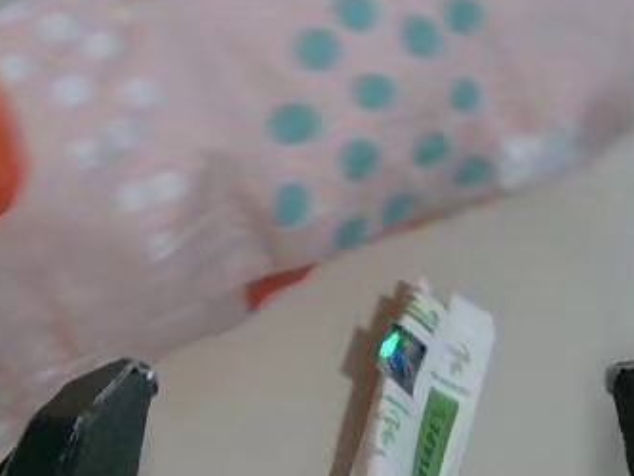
> Judge whether the wrapper at 406,454 lies more than 20 cm away from the camera.
Yep
> How much is the distance from the point at 511,61 to the wrapper at 406,454 in centimetres?
I get 16.8 cm.
> which one closer to camera, the point at 46,86 or the point at 280,435?
Closer: the point at 46,86
> Which lies at a shorter distance from the camera: the point at 128,141 or the point at 366,107?
The point at 128,141 is closer to the camera.
